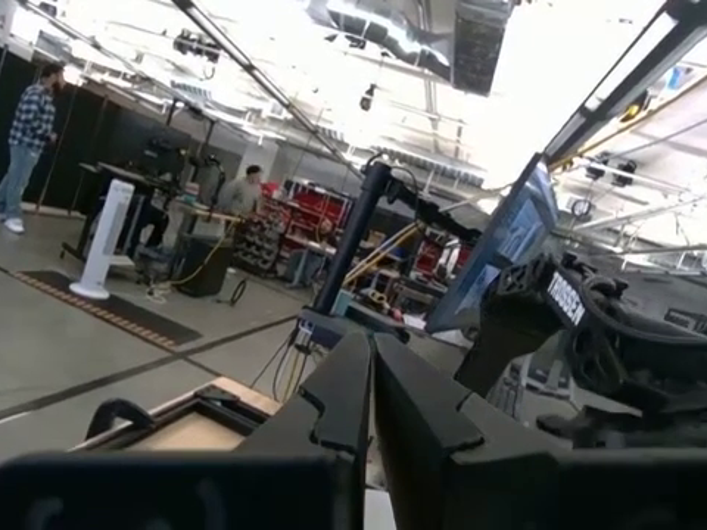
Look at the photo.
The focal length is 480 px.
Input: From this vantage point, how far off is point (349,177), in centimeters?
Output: 453.7 centimeters.
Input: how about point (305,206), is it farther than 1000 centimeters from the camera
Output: No.
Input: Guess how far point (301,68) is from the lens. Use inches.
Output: 156.9 inches.
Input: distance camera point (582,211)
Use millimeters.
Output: 4135 millimeters.
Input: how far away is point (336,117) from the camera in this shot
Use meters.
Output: 4.399 meters.
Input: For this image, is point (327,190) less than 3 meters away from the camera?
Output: No.
